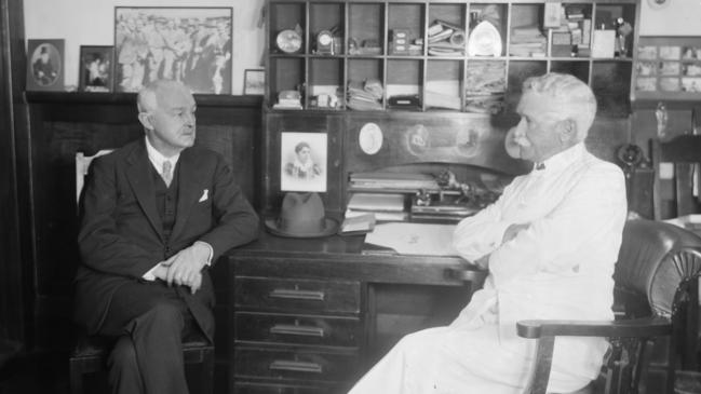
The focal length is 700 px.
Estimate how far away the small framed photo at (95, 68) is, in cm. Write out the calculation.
Endpoints: (95, 45), (95, 91)
Real size ≈ 25.5 cm
Apparent size = 91 − 45 = 46 px
Depth = focal length × real size / apparent size = 700 × 25.5 / 46 = 388.0 cm
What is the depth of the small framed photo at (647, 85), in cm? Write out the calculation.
Endpoints: (635, 84), (656, 84)
Real size ≈ 11.2 cm
Apparent size = 656 − 635 = 21 px
Depth = focal length × real size / apparent size = 700 × 11.2 / 21 = 373.3 cm
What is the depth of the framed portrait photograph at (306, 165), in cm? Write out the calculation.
Endpoints: (303, 132), (303, 192)
Real size ≈ 30.4 cm
Apparent size = 192 − 132 = 60 px
Depth = focal length × real size / apparent size = 700 × 30.4 / 60 = 354.7 cm
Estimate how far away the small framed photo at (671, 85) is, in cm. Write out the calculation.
Endpoints: (659, 84), (680, 84)
Real size ≈ 11.1 cm
Apparent size = 680 − 659 = 21 px
Depth = focal length × real size / apparent size = 700 × 11.1 / 21 = 370.0 cm
